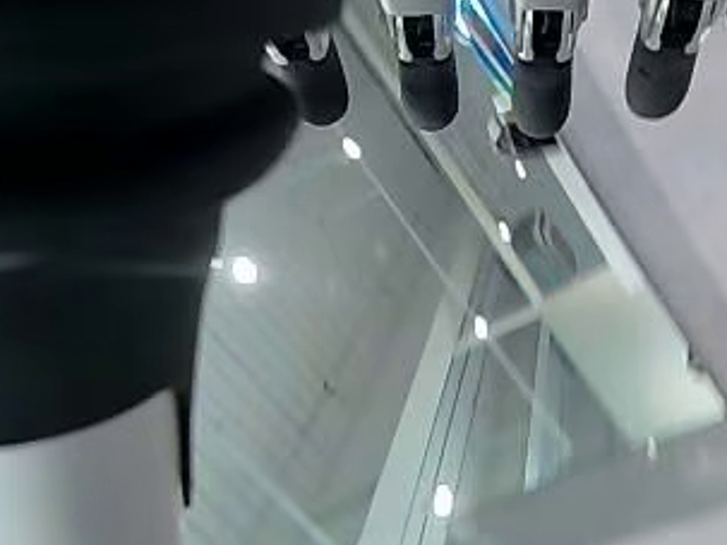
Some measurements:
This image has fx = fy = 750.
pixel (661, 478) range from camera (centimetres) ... 69
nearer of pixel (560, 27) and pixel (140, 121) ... pixel (140, 121)
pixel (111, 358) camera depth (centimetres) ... 7
